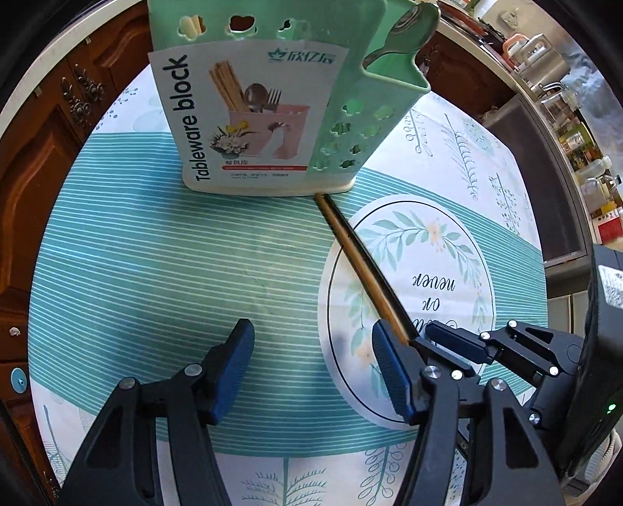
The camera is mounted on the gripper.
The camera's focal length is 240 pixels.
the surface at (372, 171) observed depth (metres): 0.194
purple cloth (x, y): not found
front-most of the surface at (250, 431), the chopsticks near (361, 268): surface at (250, 431)
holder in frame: yes
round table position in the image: (156, 253)
